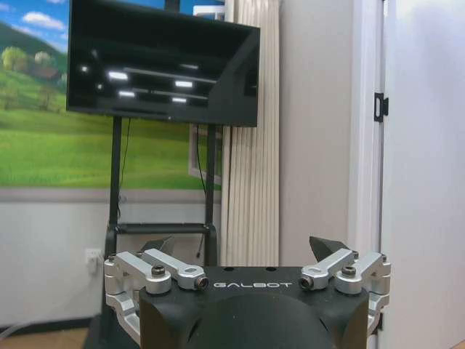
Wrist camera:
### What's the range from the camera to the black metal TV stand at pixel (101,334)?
129 centimetres

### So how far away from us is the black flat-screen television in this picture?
138 centimetres

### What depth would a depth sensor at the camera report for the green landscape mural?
148 centimetres

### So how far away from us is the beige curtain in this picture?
168 centimetres

